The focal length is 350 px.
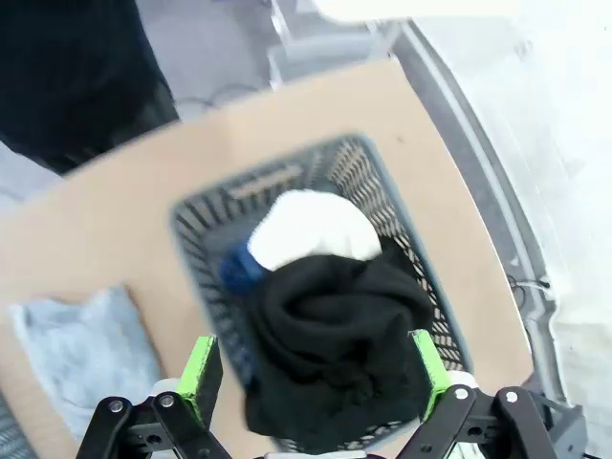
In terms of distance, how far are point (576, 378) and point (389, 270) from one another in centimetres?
181.7

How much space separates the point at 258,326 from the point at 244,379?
0.07 meters

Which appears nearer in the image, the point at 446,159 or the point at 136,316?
the point at 136,316

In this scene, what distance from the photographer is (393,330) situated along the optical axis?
0.26m

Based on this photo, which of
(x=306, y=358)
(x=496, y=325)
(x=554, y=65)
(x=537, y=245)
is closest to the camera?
(x=306, y=358)

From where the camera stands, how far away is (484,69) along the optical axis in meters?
1.39

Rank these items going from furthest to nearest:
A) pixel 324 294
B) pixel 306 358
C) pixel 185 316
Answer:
pixel 185 316 → pixel 324 294 → pixel 306 358

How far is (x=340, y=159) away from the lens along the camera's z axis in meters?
0.40

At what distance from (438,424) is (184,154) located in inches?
17.44

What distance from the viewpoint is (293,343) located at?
0.25 m

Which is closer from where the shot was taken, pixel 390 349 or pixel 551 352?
pixel 390 349

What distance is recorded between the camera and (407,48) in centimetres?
165.3

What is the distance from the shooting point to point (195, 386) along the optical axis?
10.6 centimetres

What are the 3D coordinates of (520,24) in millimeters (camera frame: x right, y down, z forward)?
(914, -880, 1066)

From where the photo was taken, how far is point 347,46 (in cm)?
144.6

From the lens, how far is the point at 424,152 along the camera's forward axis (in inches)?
19.86

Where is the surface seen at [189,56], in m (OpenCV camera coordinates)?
(-0.536, -0.816, 1.406)

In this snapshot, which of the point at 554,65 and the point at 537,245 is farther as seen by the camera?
the point at 537,245

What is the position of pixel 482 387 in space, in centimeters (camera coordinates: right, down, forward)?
(28.0, 24.5, 45.7)

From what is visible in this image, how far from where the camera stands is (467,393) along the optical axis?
9.4cm

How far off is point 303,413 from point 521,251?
1.70 m

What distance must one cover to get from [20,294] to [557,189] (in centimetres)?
180.8

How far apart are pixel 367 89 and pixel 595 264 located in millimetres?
1400
